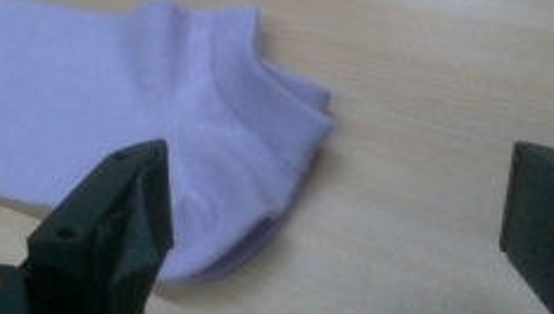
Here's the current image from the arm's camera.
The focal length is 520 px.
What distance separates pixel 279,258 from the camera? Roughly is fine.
6 in
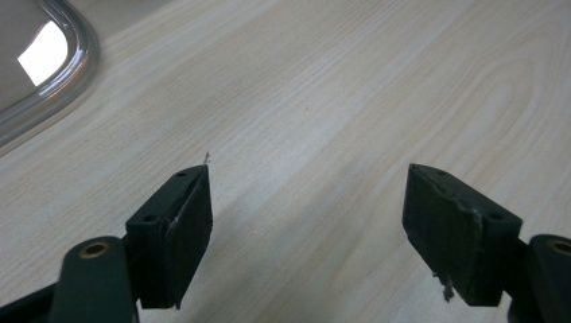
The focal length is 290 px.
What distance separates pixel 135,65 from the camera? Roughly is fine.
6 in
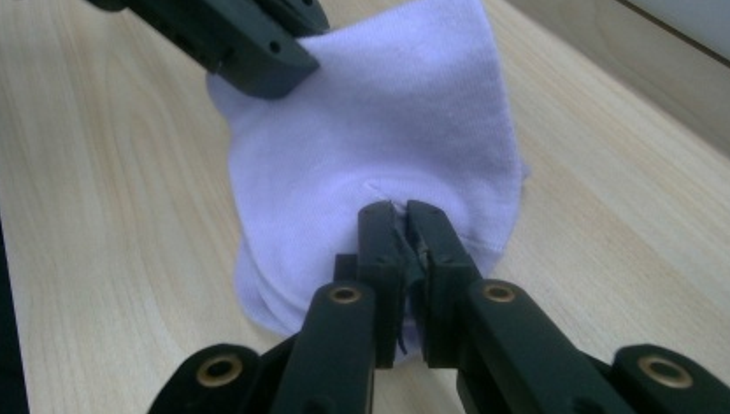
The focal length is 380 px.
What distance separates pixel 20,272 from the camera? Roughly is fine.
6 in
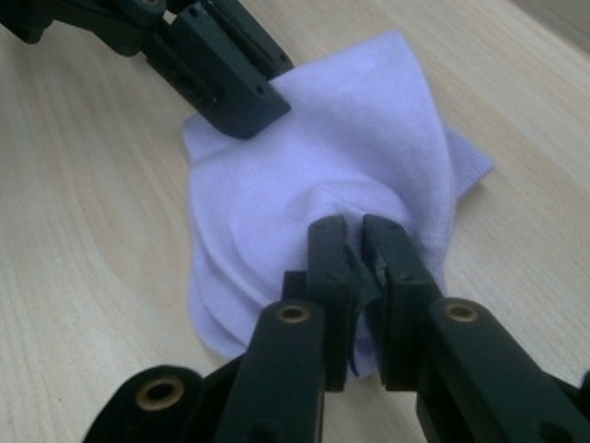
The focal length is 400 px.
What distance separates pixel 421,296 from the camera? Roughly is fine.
3 in
